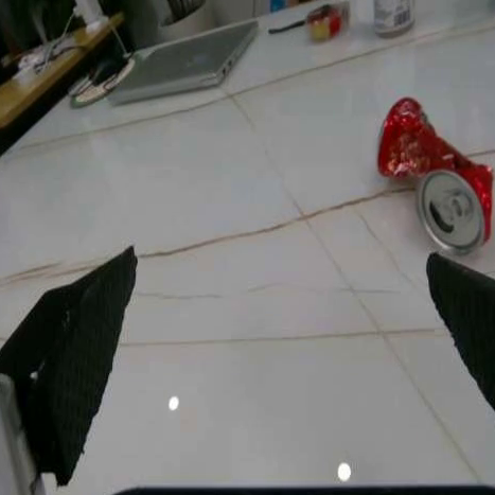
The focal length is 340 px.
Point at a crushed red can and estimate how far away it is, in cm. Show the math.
Pixel: (454, 195)
Endpoints: (383, 125), (490, 232)
Size in the image = √((490 - 383)² + (232 - 125)²) = 151 px
Real size ≈ 10.9 cm
Distance = focal length × real size / size in the image = 340 × 10.9 / 151 = 24.5 cm
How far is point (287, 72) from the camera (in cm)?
55.1
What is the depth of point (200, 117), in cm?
56.6
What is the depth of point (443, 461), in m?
0.19
